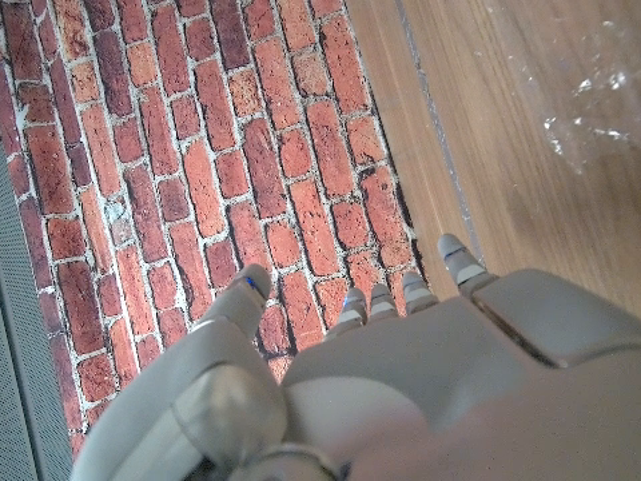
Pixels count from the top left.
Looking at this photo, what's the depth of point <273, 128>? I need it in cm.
61.0
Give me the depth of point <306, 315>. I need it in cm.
58.4
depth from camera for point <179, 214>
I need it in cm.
63.9
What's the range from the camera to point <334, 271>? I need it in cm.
57.9
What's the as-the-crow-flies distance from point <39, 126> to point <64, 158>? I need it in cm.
8.1
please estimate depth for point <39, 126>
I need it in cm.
70.9
